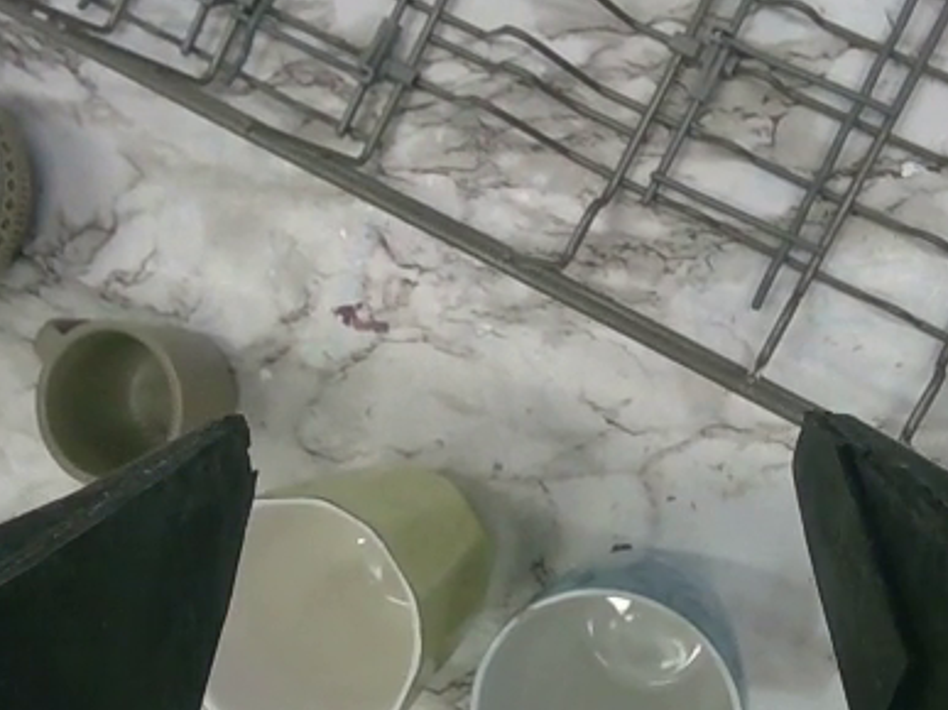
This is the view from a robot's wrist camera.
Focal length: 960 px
Suppose a coordinate system puts the pale yellow mug seen at (353, 620) at a lower x than the blue mug seen at (611, 706). Toward which image side, right or left, does x increase? Right
If x increases rightward in the image, is the image x of the blue mug seen at (611, 706) minus the image x of the pale yellow mug seen at (353, 620) negative or positive? Positive
